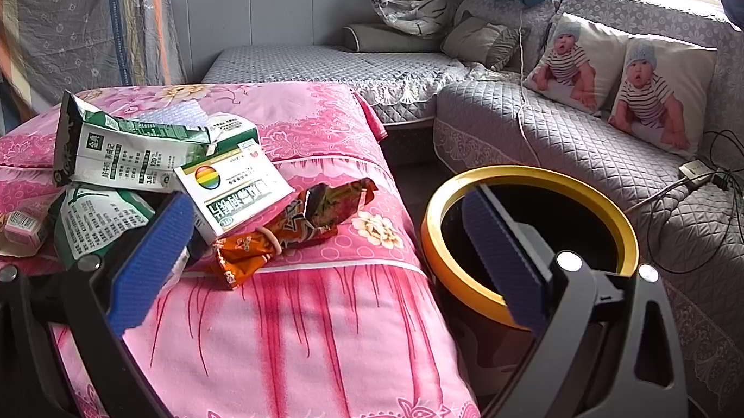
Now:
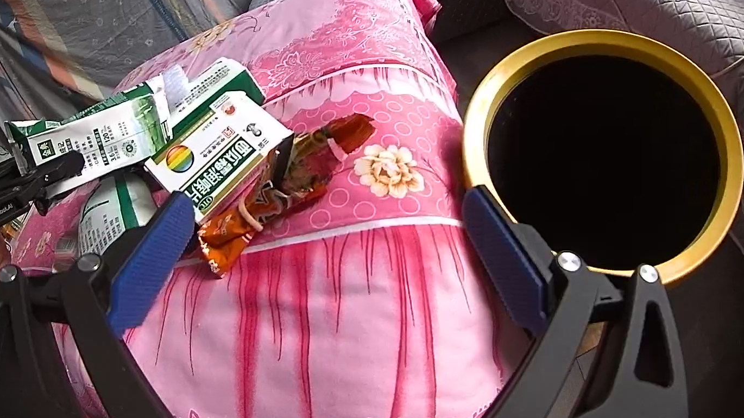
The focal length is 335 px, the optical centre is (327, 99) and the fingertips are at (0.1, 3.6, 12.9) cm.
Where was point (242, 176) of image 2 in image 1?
[259, 209]
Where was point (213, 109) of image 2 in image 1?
[240, 148]
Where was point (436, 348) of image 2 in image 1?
[432, 348]
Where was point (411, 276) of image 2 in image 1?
[406, 299]
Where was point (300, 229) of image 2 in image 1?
[312, 259]
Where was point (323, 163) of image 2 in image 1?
[347, 209]
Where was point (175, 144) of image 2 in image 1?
[205, 164]
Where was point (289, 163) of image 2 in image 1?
[322, 203]
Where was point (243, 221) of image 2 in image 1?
[267, 242]
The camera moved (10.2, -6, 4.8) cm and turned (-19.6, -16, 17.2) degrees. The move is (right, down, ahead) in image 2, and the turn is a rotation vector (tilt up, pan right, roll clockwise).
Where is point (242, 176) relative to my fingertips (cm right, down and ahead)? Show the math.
Match in image 1: (259, 209)
Lens distortion: small
Without the rotation = (259, 209) rotated by (19.6, 16, -17.2) degrees = (371, 92)
Parallax in x = 371 - 242 = 129 px
Pixels from centre = 371 - 327 = 44 px
Depth = (focal length * move right - pixels from centre * move ahead) / parallax = (335 * 10.2 - 44 * 4.8) / 129 = (3417 - 211.2) / 129 = 3205.8 / 129 = 24.9 cm
Right of the camera ≈ -6.6 cm
Down from the camera ≈ 6.0 cm
From the fingertips = (right, down, depth) - fingertips = (-6.6, 6.0, 24.9) - (0.1, 3.6, 12.9) = (-6.7, 2.4, 12.0) cm
Between the fingers? no
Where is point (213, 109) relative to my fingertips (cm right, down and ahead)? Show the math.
Match in image 1: (240, 148)
Lens distortion: small
Without the rotation = (240, 148) rotated by (19.6, 16, -17.2) degrees = (336, 43)
Parallax in x = 336 - 213 = 123 px
Pixels from centre = 336 - 327 = 9 px
Depth = (focal length * move right - pixels from centre * move ahead) / parallax = (335 * 10.2 - 9 * 4.8) / 123 = (3417 - 43.2) / 123 = 3373.8 / 123 = 27.4 cm
Right of the camera ≈ -9.8 cm
Down from the camera ≈ 0.9 cm
From the fingertips = (right, down, depth) - fingertips = (-9.8, 0.9, 27.4) - (0.1, 3.6, 12.9) = (-9.9, -2.7, 14.5) cm
Between the fingers? no
